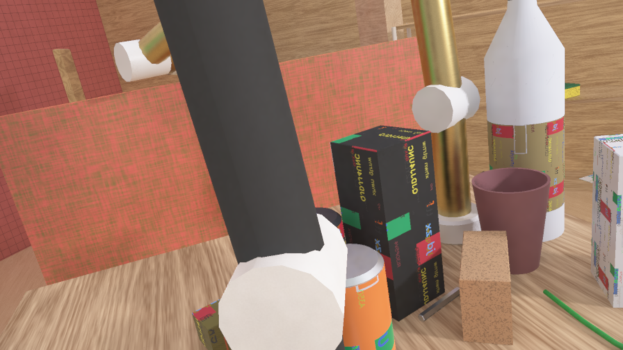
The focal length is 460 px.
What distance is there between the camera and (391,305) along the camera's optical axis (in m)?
0.480

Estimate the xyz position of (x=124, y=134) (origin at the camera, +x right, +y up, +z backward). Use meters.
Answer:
(-0.321, 0.070, -0.789)

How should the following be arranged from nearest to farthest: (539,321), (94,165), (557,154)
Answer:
1. (539,321)
2. (557,154)
3. (94,165)

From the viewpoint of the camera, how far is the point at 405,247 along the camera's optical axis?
46.5cm

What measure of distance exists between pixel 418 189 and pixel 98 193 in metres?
0.587

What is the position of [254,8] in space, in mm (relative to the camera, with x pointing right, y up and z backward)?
(-27, 81, -222)

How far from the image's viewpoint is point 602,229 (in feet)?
1.494

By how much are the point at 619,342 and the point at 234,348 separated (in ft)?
1.122

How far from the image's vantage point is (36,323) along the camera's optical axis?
1.965ft

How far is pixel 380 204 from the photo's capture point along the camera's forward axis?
1.448 ft

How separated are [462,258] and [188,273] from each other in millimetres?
392

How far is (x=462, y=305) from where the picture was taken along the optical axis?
42.2 cm

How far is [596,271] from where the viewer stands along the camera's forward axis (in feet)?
1.593

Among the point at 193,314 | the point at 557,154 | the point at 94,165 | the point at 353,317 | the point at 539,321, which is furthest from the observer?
the point at 94,165

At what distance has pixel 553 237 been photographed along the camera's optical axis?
1.911 ft

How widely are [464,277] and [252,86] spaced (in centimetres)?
28.9

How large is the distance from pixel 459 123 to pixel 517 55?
3.98 inches

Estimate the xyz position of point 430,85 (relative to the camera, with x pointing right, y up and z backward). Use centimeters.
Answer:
(14.6, 11.0, -56.4)

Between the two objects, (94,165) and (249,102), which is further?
(94,165)

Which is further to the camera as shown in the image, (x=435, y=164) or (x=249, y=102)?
(x=435, y=164)

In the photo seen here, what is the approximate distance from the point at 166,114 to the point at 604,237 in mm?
666

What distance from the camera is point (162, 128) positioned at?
80.5cm
